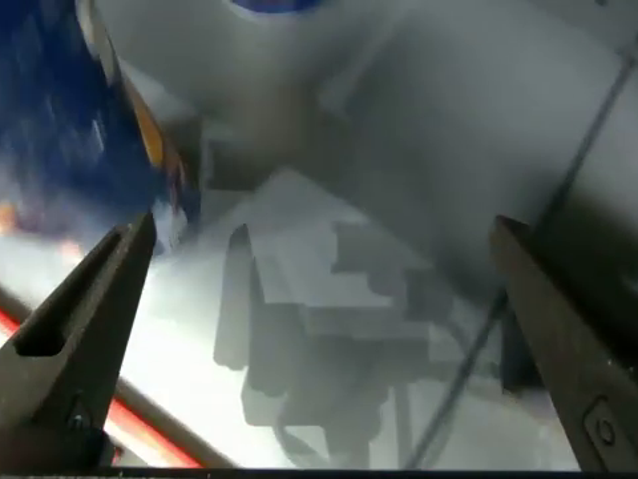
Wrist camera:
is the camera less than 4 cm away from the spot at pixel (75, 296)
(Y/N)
N.
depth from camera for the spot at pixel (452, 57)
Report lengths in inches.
About 9.8 in.
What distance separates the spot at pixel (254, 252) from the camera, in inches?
About 8.1 in.
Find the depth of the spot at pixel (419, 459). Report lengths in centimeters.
About 19.1 cm.
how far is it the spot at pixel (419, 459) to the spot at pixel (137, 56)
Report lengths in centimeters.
About 24.3 cm.
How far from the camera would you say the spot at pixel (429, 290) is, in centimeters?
About 21.2 cm.
